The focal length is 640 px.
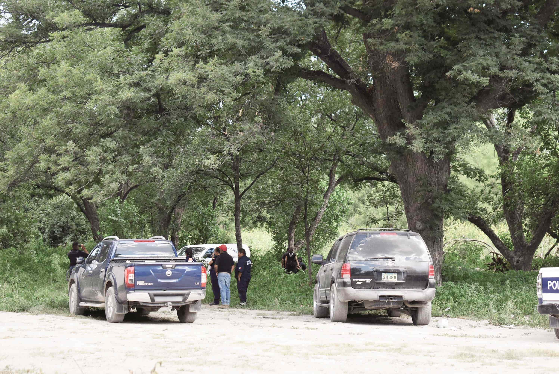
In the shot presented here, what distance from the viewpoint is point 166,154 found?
61.0 feet

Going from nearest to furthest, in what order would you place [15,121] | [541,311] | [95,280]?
[541,311]
[95,280]
[15,121]

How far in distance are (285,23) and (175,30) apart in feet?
10.5

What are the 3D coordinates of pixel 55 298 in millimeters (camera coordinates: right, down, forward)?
(-6164, 3065, 17547)

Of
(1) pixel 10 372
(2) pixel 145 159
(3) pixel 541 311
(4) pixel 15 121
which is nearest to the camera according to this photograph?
(1) pixel 10 372

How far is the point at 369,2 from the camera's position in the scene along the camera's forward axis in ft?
56.6

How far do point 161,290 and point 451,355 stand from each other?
258 inches

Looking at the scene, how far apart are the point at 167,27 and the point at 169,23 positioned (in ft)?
4.15

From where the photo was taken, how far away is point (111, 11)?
2283 centimetres

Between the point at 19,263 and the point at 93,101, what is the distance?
15.0 meters

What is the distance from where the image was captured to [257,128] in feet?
54.7

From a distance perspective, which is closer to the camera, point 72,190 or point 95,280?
point 95,280

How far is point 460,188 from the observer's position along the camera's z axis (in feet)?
60.3

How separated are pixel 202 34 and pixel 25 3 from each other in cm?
864

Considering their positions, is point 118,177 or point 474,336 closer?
point 474,336

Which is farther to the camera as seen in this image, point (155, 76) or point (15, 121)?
point (15, 121)

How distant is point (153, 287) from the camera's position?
506 inches

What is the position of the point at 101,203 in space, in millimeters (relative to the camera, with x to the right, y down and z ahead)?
(-8337, 775, 29938)

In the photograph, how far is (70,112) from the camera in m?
18.0

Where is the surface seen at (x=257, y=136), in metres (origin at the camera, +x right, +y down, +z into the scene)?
(-0.58, -1.32, 16.66)

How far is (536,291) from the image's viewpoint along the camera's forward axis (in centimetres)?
1519

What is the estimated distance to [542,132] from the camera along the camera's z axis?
2283cm

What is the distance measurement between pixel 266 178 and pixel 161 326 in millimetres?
18482
